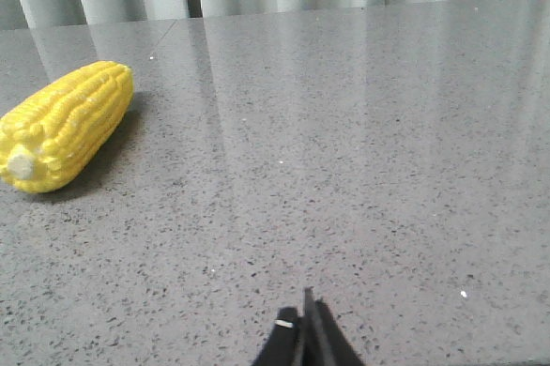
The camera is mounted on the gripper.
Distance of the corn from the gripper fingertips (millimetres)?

about 215 mm

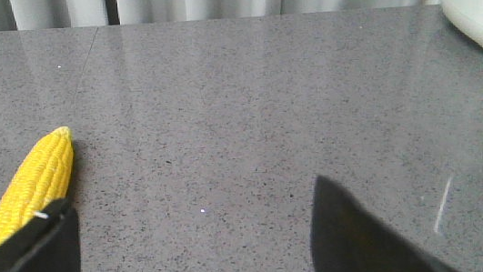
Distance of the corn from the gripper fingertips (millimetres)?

about 294 mm

